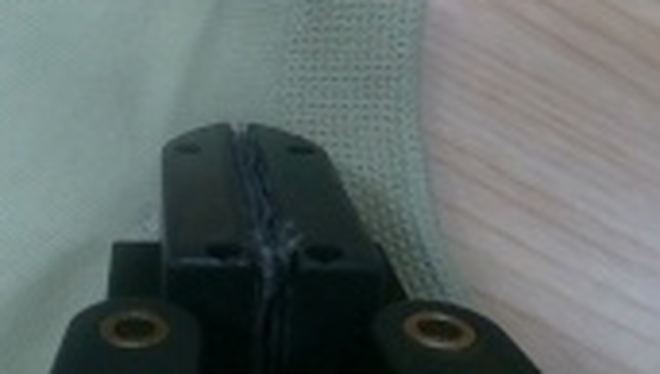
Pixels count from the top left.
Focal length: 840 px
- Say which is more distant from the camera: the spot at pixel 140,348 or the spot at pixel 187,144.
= spot at pixel 187,144
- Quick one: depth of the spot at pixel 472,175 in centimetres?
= 12
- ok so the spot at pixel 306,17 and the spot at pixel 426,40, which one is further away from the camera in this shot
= spot at pixel 426,40
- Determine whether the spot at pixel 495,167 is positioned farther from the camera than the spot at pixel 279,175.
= yes
